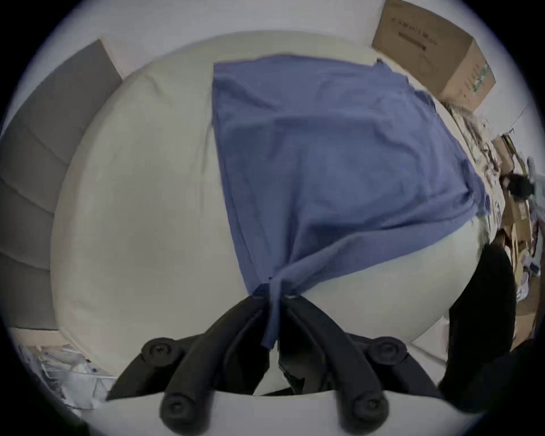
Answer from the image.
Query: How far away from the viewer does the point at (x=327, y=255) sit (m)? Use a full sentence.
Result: From the viewpoint of this photo, the point at (x=327, y=255) is 0.135 m away.
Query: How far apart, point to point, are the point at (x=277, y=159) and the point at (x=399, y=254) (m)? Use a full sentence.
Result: Measured in 3D, the distance from the point at (x=277, y=159) to the point at (x=399, y=254) is 0.170 m.
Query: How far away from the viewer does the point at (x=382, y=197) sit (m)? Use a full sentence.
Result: The depth of the point at (x=382, y=197) is 0.154 m.
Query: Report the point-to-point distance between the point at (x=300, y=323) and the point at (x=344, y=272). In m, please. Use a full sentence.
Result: The distance separating the point at (x=300, y=323) and the point at (x=344, y=272) is roughly 0.087 m.
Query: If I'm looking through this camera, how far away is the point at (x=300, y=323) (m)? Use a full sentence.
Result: The point at (x=300, y=323) appears at a camera distance of 0.066 m.
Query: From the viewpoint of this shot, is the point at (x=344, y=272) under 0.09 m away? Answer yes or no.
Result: No.
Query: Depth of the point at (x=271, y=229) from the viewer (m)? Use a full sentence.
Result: The point at (x=271, y=229) lies at roughly 0.143 m from the camera.
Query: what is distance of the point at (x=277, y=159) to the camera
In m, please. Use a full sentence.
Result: Judging by eye, the point at (x=277, y=159) is 0.164 m from the camera.
